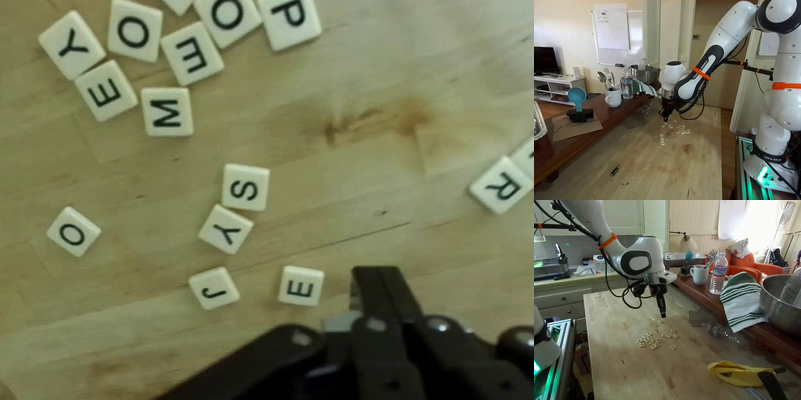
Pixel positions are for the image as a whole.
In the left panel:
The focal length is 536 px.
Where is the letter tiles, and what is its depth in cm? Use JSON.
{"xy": [247, 186], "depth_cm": 22.8}
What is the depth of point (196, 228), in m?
0.24
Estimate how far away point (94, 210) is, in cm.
24.2
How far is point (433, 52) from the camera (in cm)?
19.6
